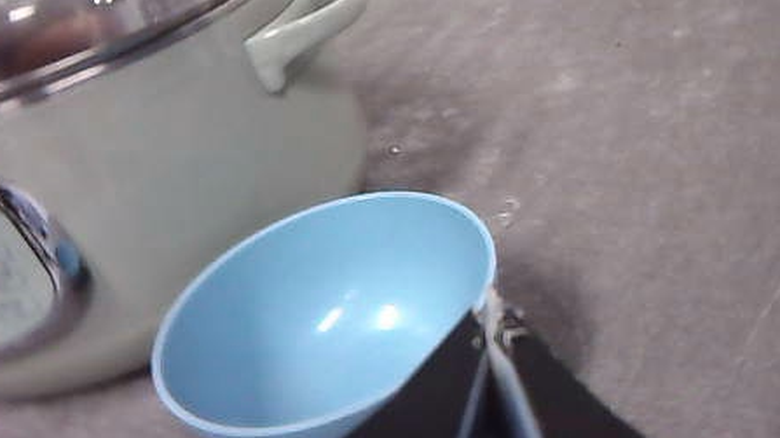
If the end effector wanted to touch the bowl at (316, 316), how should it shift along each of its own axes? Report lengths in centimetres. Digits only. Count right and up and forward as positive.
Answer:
[-7.1, -9.7, 16.2]
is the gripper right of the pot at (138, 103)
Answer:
yes
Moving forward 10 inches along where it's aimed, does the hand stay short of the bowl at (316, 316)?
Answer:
no
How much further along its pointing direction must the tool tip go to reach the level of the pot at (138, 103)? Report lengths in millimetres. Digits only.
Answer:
162
